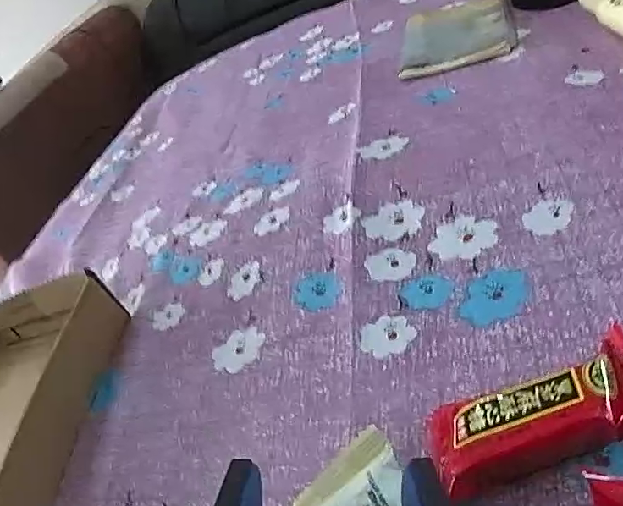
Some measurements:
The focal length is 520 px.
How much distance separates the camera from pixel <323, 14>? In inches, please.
21.0 inches
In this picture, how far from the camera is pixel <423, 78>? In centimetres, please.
31.8 centimetres
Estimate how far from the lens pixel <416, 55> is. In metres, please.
0.340 metres
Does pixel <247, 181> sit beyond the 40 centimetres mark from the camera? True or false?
false
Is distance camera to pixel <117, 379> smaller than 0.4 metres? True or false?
true
